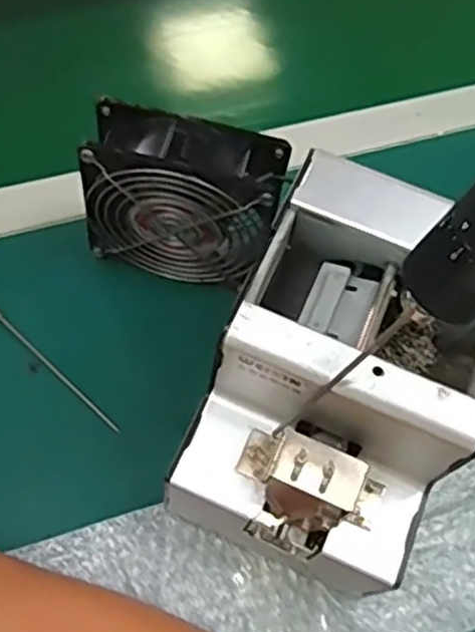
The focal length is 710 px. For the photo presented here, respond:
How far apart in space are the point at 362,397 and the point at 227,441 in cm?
8.6

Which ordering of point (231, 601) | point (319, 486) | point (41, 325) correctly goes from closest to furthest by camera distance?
point (319, 486) < point (231, 601) < point (41, 325)

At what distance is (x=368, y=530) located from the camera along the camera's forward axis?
1.164ft

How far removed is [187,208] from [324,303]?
11.5 centimetres

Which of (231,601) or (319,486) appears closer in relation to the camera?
(319,486)

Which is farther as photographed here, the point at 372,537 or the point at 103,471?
the point at 103,471

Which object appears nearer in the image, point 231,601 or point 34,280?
point 231,601

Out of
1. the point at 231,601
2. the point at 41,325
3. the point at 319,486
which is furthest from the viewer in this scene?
the point at 41,325

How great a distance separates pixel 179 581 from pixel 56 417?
128 millimetres

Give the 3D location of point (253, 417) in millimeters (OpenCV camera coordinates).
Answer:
(8, 54, 373)

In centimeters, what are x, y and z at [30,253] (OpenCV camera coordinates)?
(-14.7, -4.5, 49.8)

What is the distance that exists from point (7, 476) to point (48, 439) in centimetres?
3.3

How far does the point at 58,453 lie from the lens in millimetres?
434

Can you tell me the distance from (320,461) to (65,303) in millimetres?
229

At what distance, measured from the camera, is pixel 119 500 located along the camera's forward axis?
1.384 ft

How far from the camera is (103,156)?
0.40 m

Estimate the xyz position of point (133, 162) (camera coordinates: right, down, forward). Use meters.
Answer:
(-0.059, -0.087, 0.398)

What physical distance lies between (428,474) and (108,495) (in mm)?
186

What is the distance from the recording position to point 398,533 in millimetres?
357

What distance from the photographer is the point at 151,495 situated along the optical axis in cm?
42.6

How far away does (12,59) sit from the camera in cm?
64.2

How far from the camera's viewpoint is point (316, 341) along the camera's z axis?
32.5 cm

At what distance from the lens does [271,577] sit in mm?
413
